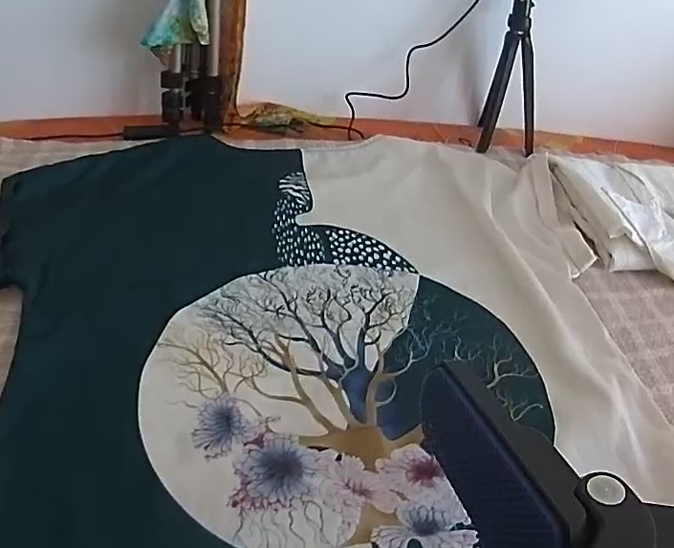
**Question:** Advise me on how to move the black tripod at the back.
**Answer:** Grip it by its central column and lift it upright, keeping its legs clear of the nearby cable.

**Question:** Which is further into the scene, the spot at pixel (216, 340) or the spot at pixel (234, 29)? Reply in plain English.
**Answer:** Out of the spot at pixel (216, 340) and the spot at pixel (234, 29), the one further from the camera is the spot at pixel (234, 29).

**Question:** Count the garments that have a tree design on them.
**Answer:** There is one garment with a tree design.

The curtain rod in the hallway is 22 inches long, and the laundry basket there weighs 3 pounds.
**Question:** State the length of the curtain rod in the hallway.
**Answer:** The curtain rod in the hallway is 22 inches long.

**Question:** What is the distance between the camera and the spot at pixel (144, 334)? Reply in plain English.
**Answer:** The spot at pixel (144, 334) appears at a camera distance of 40.0 centimetres.

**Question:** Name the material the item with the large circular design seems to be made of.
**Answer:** Smooth woven fabric

